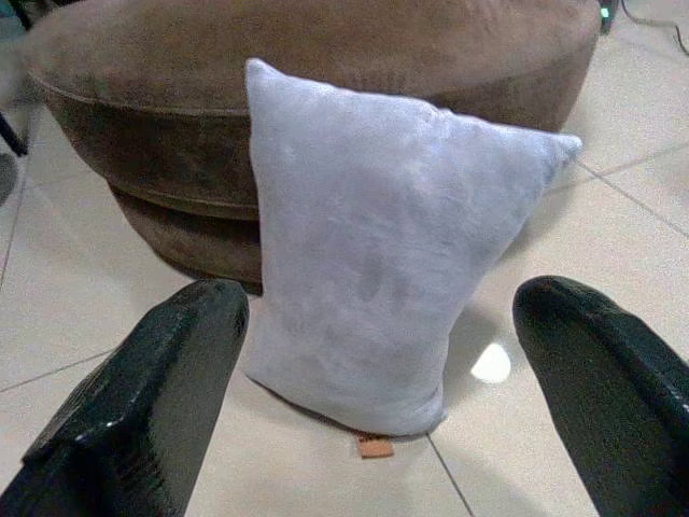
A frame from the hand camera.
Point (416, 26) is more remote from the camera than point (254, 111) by 6.7 centimetres.
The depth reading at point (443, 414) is 55.6 centimetres.
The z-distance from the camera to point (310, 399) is 51.9 centimetres.
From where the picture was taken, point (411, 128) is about 34.9 centimetres away.
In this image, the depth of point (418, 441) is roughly 53.7 centimetres.
